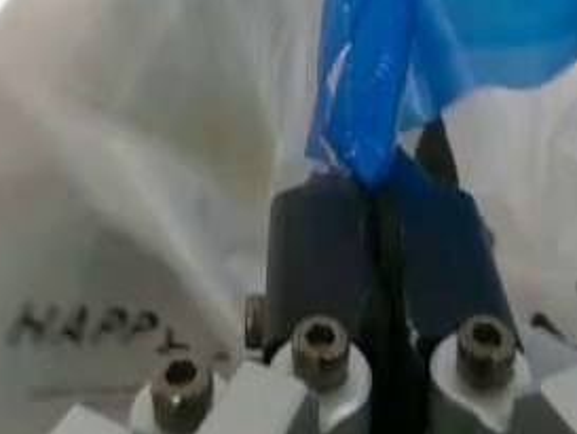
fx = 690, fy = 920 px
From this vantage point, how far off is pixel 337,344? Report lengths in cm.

8.8 centimetres

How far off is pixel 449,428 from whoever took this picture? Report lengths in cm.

8.6 centimetres

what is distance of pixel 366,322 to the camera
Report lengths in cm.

9.6 centimetres

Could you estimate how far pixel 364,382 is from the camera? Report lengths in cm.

8.9 centimetres

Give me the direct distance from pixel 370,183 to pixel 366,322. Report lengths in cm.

2.7 centimetres

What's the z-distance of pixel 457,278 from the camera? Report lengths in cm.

9.9 centimetres

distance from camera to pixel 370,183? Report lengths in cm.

11.8 centimetres

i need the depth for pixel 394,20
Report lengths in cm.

12.0 centimetres

